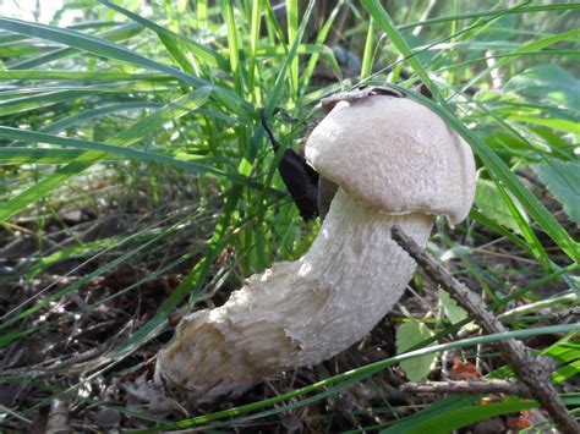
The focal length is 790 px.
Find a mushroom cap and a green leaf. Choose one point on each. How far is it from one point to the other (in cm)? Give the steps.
Mushroom cap: pixel (394, 157), depth ≈ 27.8 cm
Green leaf: pixel (411, 341), depth ≈ 32.5 cm
Offset across the image ≈ 7.4 cm
Depth offset = 32.5 − 27.8 = 4.7 cm
Distance = √(offset across the image² + depth offset²) = √(7.4² + 4.7²) = 8.8 cm
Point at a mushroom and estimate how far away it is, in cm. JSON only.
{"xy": [342, 256], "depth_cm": 30.0}
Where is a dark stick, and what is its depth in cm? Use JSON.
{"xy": [468, 388], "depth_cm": 24.6}
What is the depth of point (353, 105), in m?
0.294
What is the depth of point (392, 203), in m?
0.279
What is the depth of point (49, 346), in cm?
36.5
